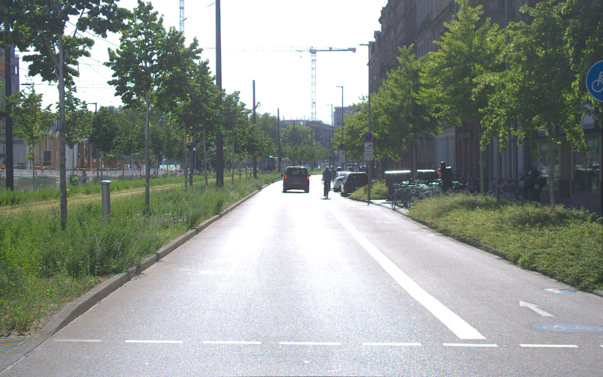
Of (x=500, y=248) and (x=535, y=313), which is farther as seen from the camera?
(x=500, y=248)

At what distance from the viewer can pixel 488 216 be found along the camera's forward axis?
25.8 metres

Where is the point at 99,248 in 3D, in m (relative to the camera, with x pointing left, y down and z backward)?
(2.65, 0.84, -14.20)

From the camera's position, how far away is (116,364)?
846 centimetres

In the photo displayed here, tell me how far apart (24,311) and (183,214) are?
50.9 feet

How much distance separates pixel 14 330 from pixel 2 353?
1168 millimetres

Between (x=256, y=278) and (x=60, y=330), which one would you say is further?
(x=256, y=278)

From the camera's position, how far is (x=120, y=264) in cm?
1472

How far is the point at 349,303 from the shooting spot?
1259 centimetres

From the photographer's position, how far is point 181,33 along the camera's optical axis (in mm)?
26145

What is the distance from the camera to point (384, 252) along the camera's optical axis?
2091cm

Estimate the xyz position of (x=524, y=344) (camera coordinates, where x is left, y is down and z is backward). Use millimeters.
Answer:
(-2055, 1447, -9809)

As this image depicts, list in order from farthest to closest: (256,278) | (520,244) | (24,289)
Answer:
(520,244)
(256,278)
(24,289)

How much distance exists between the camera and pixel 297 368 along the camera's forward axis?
8.46m

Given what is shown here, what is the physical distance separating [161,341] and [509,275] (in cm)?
849

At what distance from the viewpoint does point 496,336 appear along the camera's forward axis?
33.4 ft

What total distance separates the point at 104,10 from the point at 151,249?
367 centimetres

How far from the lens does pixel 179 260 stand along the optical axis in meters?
18.0

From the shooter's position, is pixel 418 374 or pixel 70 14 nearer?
pixel 418 374

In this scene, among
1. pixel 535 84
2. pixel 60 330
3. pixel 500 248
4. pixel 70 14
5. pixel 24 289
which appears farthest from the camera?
pixel 535 84

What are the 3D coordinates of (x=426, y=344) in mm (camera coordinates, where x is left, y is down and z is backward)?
(-1149, 1441, -9759)

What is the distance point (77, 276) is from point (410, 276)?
5.25 metres

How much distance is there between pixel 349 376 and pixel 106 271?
23.1 feet
